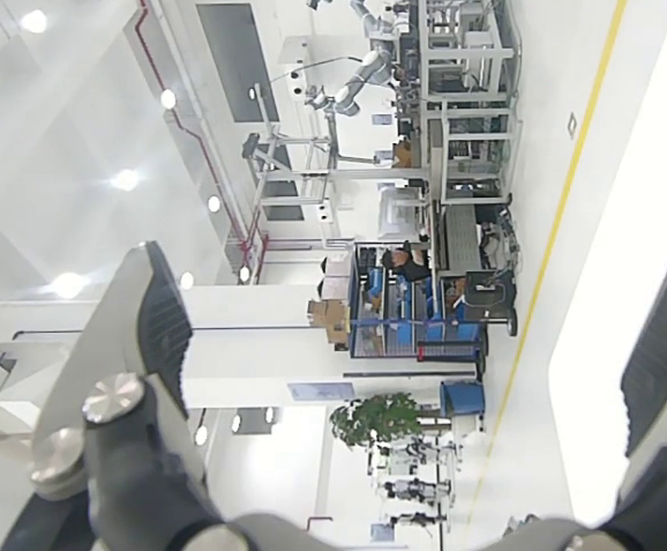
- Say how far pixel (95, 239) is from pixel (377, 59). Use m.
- 3.62 metres
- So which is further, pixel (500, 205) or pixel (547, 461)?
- Pixel (500, 205)
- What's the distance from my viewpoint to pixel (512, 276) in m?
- 4.42 metres
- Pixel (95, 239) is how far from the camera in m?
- 5.89 metres
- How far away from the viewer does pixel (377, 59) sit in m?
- 4.16 metres
